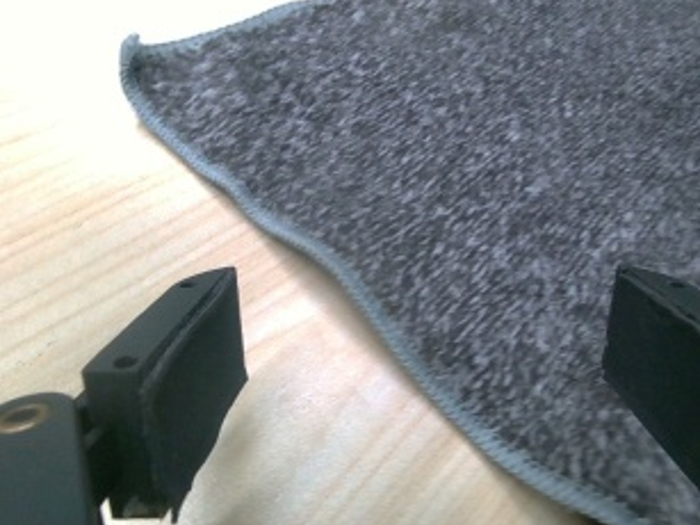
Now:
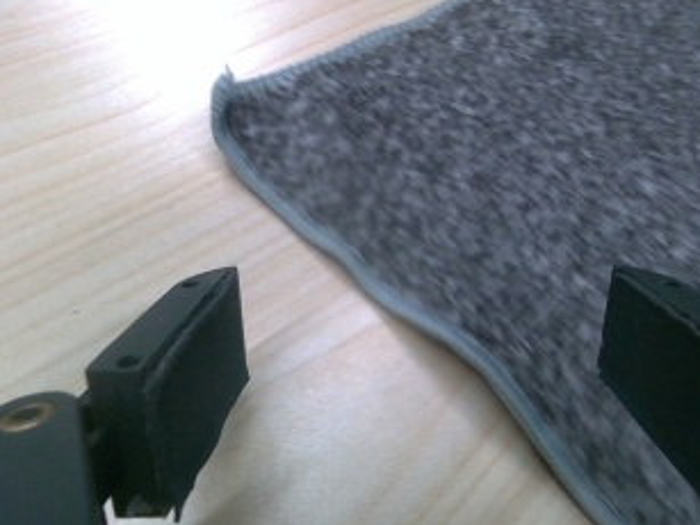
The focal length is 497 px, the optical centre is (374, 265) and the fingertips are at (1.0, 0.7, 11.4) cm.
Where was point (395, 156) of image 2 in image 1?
[287, 108]
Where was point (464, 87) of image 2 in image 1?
[358, 52]
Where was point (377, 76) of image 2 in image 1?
[279, 42]
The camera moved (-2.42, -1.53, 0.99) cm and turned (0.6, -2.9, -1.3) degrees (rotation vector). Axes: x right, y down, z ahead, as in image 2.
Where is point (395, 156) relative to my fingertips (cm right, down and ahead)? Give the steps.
In image 1: (287, 108)
Lens distortion: small
With the camera's turn undone = (287, 108) rotated by (-0.6, 2.9, 1.3) degrees = (316, 113)
Parallax in x = 316 - 395 = -79 px
Pixels from centre = 316 - 374 = -58 px
Depth = (focal length × move right - pixels from centre × move ahead) / parallax = (497 × (-2.42) - (-58) × 0.99) / (-79) = (-1202.74 - (-57.42)) / (-79) = -1145.32 / (-79) = 14.5 cm
Right of the camera = (x - centre x) × depth / focal length = (395 - 374) × 14.5 / 497 = 0.6 cm
Down from the camera = (y - centre y) × depth / focal length = (156 - 265) × 14.5 / 497 = -3.2 cm
From the fingertips = (right, down, depth) - fingertips = (0.6, -3.2, 14.5) - (1.0, 0.7, 11.4) = (-0.4, -3.9, 3.1) cm
Between the fingers? no
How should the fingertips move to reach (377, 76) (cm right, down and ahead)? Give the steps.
In image 1: (279, 42)
Lens distortion: small
With the camera's turn undone = (279, 42) rotated by (-0.6, 2.9, 1.3) degrees = (310, 48)
Parallax in x = 310 - 377 = -67 px
Pixels from centre = 310 - 374 = -64 px
Depth = (focal length × move right - pixels from centre × move ahead) / parallax = (497 × (-2.42) - (-64) × 0.99) / (-67) = (-1202.74 - (-63.36)) / (-67) = -1139.38 / (-67) = 17.0 cm
Right of the camera = (x - centre x) × depth / focal length = (377 - 374) × 17.0 / 497 = 0.1 cm
Down from the camera = (y - centre y) × depth / focal length = (76 - 265) × 17.0 / 497 = -6.5 cm
From the fingertips = (right, down, depth) - fingertips = (0.1, -6.5, 17.0) - (1.0, 0.7, 11.4) = (-0.9, -7.2, 5.6) cm
Between the fingers? no
